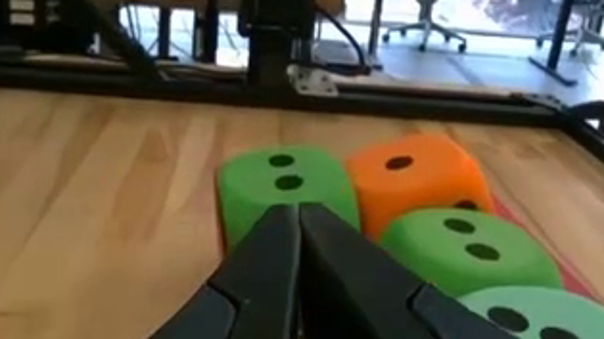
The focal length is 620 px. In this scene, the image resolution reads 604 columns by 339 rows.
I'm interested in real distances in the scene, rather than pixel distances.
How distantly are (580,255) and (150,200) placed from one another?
341mm

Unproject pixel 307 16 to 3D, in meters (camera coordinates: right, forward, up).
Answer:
(0.005, 0.713, 0.176)

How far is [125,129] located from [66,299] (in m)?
0.303

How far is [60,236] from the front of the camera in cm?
44.2

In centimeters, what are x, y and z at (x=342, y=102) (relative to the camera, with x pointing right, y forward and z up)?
(4.7, 76.8, 8.3)

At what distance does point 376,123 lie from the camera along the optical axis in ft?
2.456

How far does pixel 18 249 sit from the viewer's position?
418mm

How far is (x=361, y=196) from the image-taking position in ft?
1.184

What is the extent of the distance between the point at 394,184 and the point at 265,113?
40.9 cm

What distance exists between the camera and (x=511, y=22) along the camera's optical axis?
15.614 ft

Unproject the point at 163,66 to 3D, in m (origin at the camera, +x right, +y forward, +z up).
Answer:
(-0.182, 0.804, 0.136)

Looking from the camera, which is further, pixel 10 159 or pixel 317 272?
pixel 10 159

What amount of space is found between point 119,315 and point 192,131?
0.322 m

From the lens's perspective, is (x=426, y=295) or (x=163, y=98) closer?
(x=426, y=295)

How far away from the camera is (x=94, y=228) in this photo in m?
0.457

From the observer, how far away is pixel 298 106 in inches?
30.11

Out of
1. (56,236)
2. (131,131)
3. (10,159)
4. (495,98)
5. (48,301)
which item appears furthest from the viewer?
(495,98)

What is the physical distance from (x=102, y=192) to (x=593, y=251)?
0.394 m

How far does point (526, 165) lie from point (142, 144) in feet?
1.296

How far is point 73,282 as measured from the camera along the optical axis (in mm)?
394

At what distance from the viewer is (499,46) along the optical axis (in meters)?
4.808

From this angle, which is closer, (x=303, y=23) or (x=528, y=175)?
(x=528, y=175)

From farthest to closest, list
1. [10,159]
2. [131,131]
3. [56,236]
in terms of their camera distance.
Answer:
1. [131,131]
2. [10,159]
3. [56,236]
